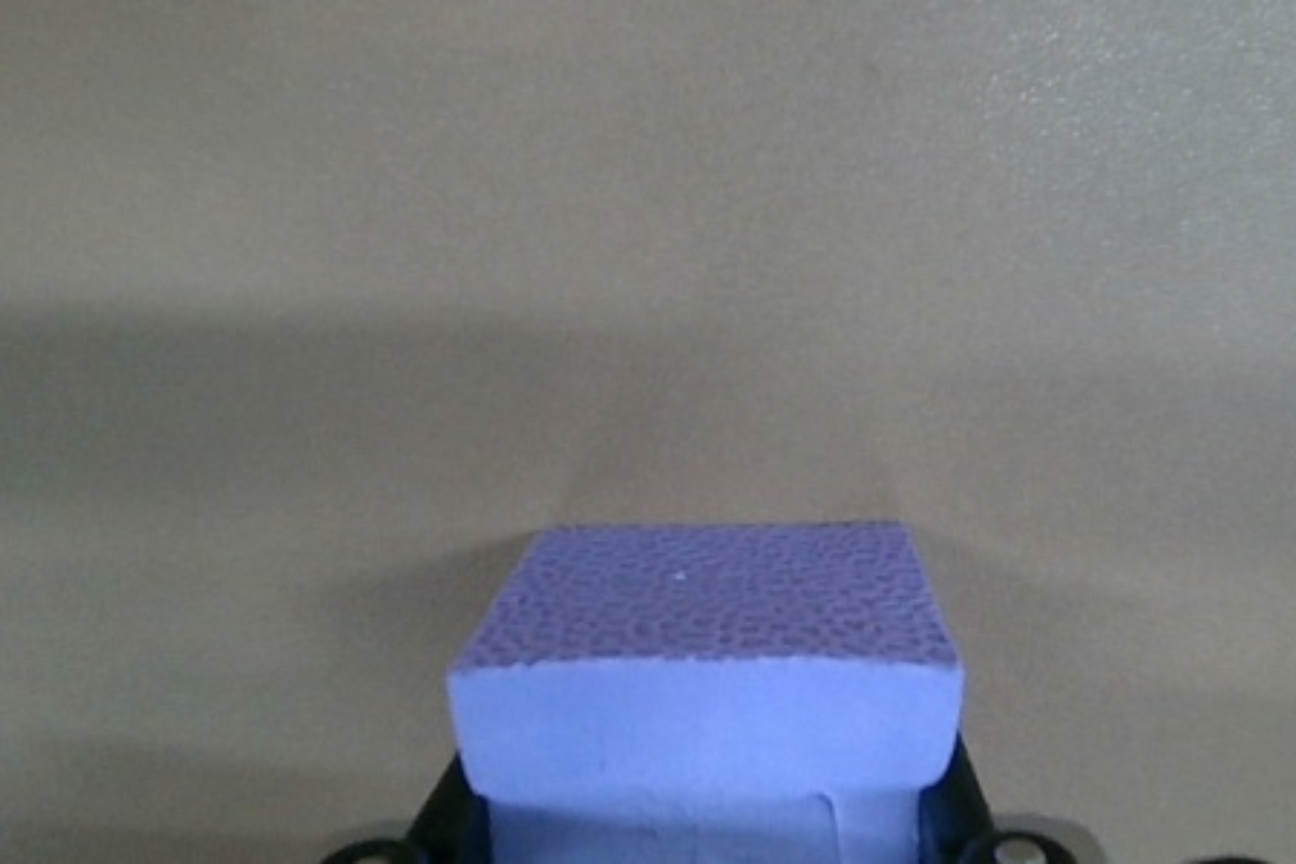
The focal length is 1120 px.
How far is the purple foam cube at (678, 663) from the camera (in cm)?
12.4
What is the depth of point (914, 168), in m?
0.180
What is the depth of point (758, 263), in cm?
18.0
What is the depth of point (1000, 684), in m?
0.190
